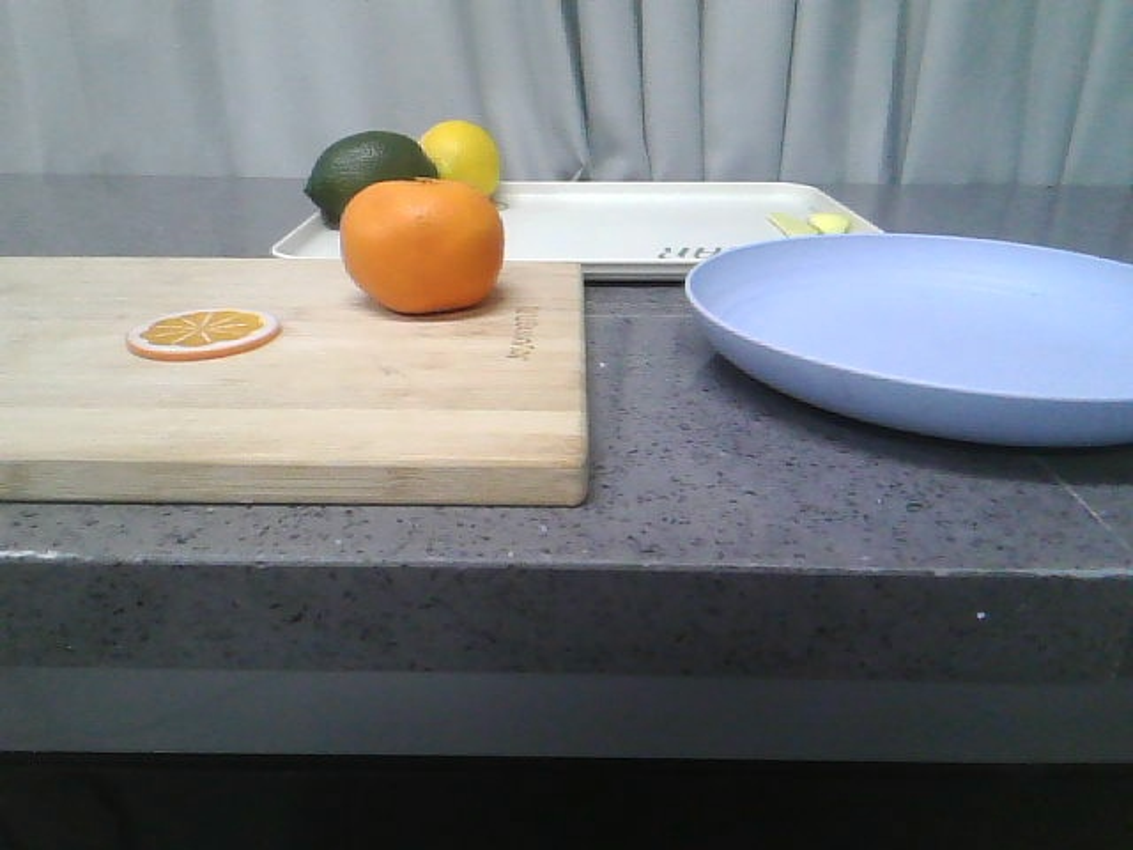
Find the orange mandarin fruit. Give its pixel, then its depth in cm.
(406, 245), 36.7 cm
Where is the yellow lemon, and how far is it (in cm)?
(459, 151), 64.4 cm
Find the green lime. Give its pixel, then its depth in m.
(353, 162), 0.588 m
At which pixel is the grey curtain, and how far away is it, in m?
(562, 91), 0.794 m
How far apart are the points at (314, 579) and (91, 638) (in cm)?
7.2
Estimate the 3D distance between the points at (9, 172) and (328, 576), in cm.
82.0
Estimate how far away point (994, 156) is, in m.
0.83
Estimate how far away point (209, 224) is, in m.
0.86
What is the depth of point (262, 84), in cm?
81.9
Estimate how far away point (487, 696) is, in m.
0.29
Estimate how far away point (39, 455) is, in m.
0.27
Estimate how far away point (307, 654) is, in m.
0.26
